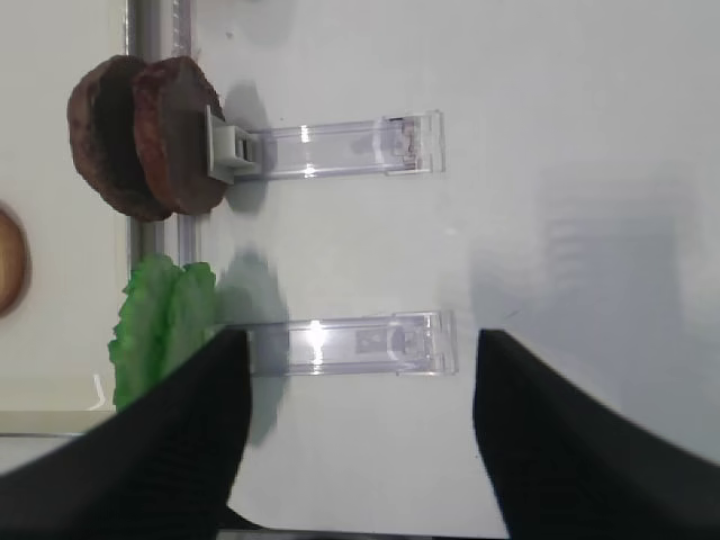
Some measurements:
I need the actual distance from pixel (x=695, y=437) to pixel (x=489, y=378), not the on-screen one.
About 27.6 centimetres
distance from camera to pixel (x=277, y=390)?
About 35.5 centimetres
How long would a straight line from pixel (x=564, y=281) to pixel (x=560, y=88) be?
About 11.6 centimetres
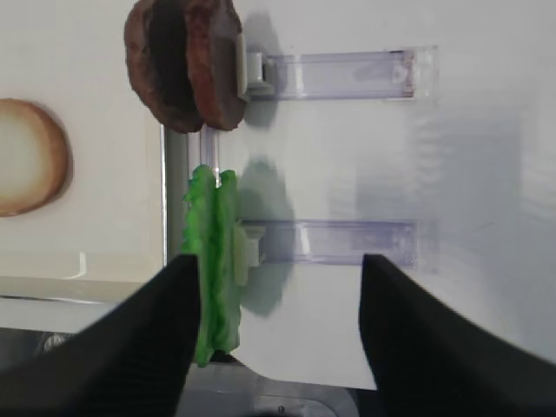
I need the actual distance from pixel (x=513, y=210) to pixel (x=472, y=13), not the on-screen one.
About 14.2 centimetres
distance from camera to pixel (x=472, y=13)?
About 29.9 centimetres
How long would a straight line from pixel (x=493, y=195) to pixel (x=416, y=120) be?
About 7.7 centimetres
